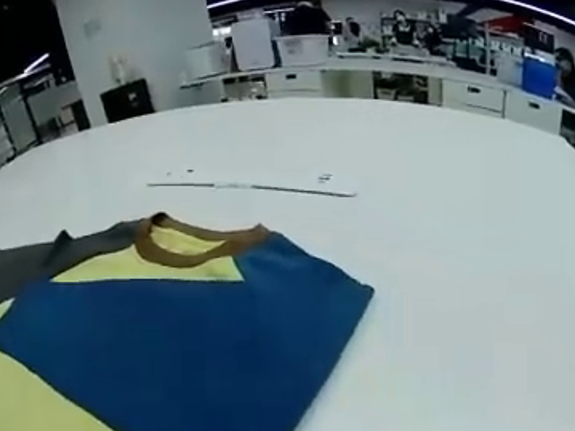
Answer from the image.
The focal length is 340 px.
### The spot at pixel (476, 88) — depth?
175.5 centimetres

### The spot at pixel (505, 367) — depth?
15.8 centimetres

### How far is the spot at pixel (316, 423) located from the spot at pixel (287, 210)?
22.7 centimetres

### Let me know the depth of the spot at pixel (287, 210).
34.3 centimetres

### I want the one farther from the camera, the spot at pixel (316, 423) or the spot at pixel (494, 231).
the spot at pixel (494, 231)

